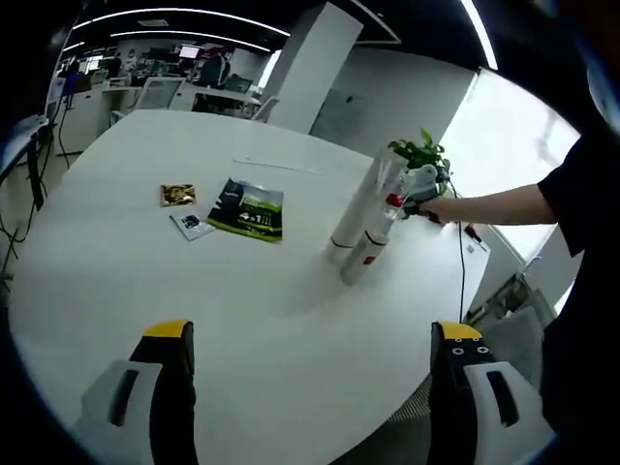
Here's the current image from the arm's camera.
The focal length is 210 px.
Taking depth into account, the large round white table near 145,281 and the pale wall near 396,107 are 3262 mm apart.
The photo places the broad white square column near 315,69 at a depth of 2259 mm.
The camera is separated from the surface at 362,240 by 264 mm.
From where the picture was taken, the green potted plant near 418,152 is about 885 mm away.
